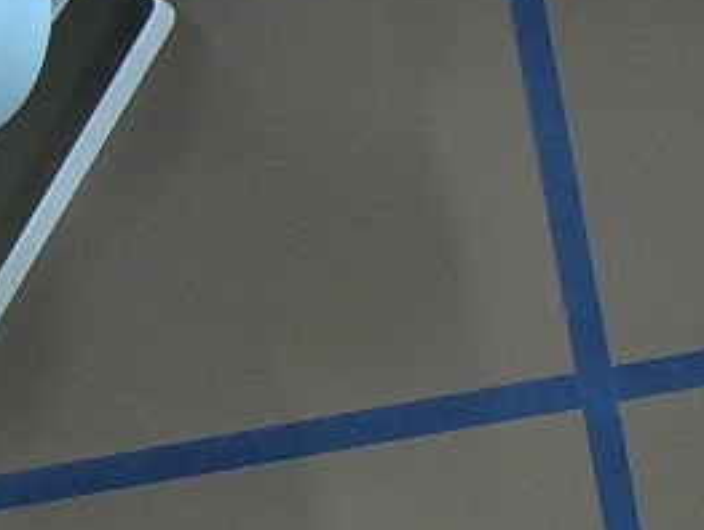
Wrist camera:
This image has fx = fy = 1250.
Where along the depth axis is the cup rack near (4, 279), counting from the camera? 36.6 centimeters
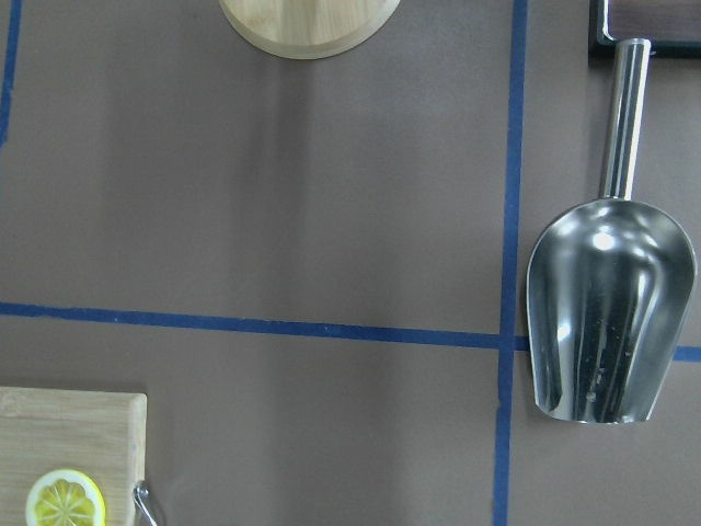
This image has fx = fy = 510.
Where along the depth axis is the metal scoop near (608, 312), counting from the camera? 31.7 centimeters
